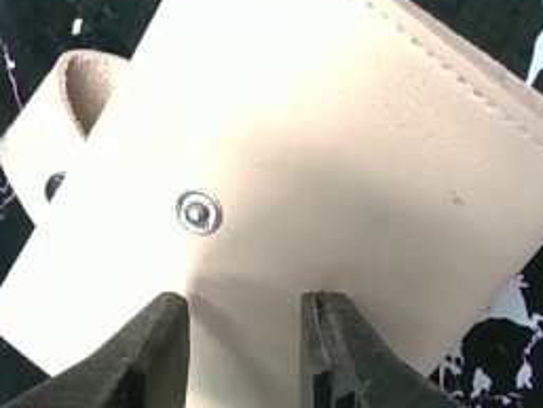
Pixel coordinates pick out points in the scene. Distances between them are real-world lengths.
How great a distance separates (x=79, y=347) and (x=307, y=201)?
0.059 meters

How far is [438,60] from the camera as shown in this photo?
126mm

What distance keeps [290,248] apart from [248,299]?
0.045ft

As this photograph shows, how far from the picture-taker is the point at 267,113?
0.451 ft

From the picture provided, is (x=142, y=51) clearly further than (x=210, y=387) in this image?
No

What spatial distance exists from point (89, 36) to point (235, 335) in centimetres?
7.1

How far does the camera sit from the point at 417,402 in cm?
9.1

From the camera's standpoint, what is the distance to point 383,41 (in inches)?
5.03

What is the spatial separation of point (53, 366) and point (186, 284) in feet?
0.121

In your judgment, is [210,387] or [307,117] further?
[210,387]

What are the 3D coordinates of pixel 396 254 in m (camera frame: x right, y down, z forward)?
(0.021, 0.009, 0.139)

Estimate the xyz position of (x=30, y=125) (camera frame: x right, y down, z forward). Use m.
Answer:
(-0.047, -0.015, 0.163)

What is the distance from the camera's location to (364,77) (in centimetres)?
13.1

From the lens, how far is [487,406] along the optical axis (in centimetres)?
15.5

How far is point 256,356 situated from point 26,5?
0.093 metres

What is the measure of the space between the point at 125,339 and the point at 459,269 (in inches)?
2.21

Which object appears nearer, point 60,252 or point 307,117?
point 307,117

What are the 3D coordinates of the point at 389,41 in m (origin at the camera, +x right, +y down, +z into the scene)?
(0.018, -0.025, 0.127)

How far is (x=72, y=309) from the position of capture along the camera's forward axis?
16.3 cm

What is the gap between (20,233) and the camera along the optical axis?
0.204m

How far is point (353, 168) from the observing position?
136 mm
